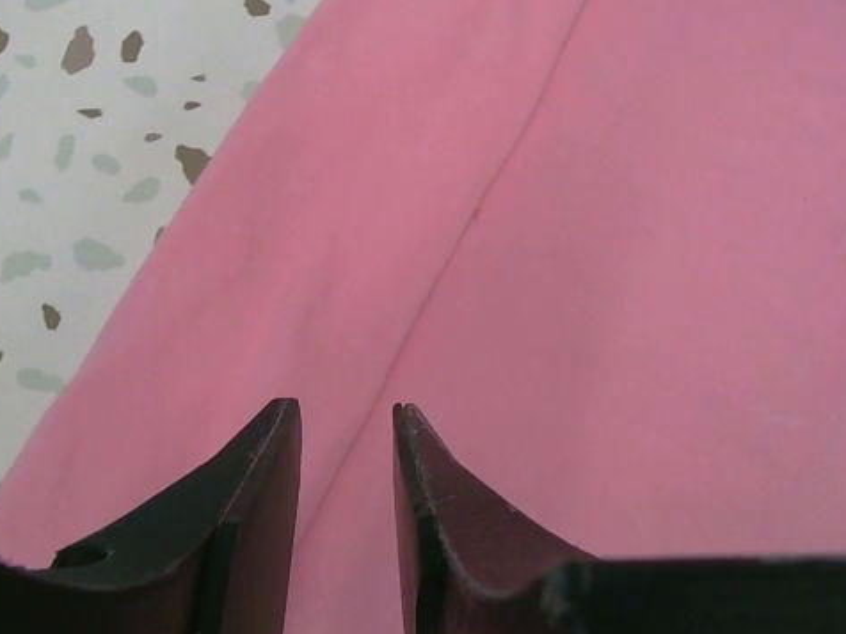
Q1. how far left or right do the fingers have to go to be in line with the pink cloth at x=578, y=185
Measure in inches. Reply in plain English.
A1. The lateral move that lines the hand up with the pink cloth at x=578, y=185 is 3.4 in to the right.

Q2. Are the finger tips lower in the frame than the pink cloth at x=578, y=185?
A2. Yes.

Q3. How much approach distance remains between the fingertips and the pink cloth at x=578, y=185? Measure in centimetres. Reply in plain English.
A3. The forward offset of the pink cloth at x=578, y=185 from the gripper's fingertips along the gripper's axis is 13.3 cm.

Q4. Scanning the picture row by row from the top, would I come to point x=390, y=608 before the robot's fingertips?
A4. No.

